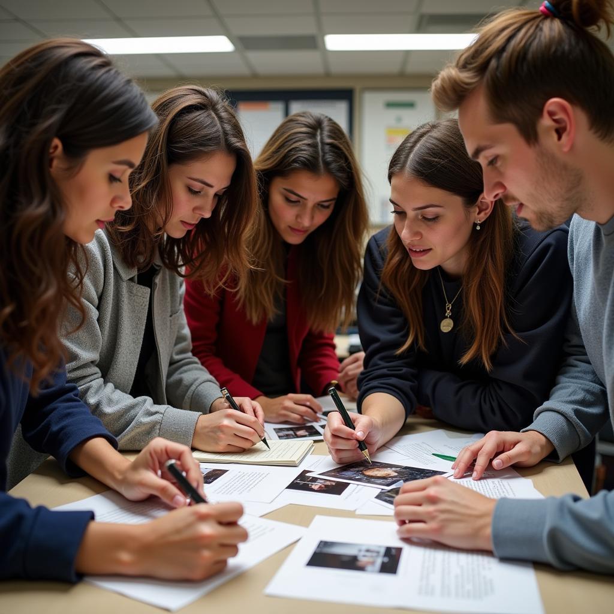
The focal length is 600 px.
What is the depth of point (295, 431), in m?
1.429
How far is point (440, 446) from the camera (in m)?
1.309
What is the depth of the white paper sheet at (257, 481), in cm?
108.3
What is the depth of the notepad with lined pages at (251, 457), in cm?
122.7
